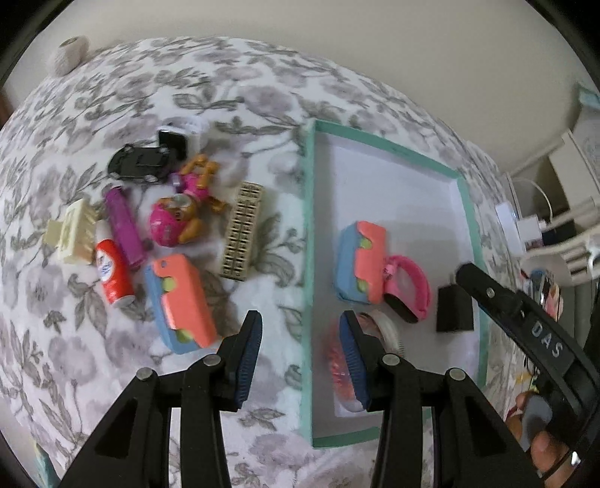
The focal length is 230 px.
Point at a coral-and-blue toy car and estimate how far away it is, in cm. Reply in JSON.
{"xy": [362, 262], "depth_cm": 18.4}
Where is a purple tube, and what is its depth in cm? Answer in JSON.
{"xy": [124, 225], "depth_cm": 15.0}
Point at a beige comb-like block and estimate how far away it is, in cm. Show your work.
Pixel: (242, 231)
Edges: (227, 228), (254, 233)
Span in pixels = √((254 − 227)² + (233 − 228)²) = 27 px
Real span ≈ 2.1 cm
Distance from the camera = focal length × real span / span in pixels = 230 × 2.1 / 27 = 17.9 cm
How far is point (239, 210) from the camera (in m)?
0.176
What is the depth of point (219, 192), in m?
0.190
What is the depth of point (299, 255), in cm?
19.5
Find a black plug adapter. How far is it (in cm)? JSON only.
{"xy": [454, 310], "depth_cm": 19.3}
